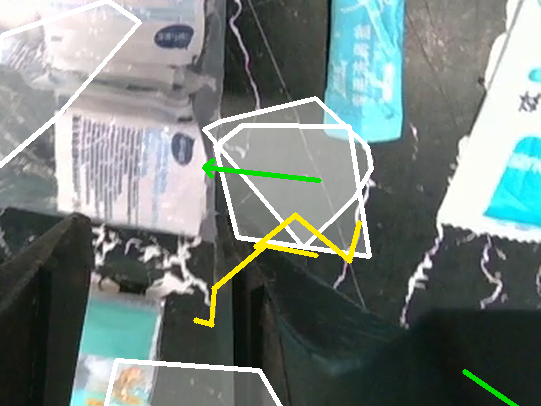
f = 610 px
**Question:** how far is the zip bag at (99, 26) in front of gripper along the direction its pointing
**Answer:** 0.063 metres

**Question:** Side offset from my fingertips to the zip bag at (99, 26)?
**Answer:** left: 0.016 metres

